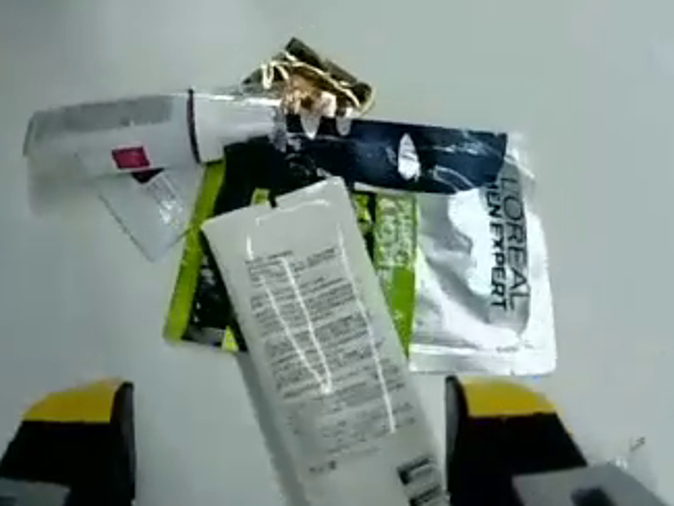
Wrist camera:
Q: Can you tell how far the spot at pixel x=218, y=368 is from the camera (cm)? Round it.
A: 16 centimeters
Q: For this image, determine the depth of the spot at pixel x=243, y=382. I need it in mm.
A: 157 millimeters
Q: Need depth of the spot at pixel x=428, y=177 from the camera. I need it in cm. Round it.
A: 20 centimeters
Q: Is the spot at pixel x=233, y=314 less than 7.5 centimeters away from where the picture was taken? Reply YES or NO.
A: NO
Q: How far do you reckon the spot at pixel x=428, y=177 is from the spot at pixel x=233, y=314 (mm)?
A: 106 millimeters
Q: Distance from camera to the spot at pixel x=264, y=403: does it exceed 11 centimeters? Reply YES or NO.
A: YES
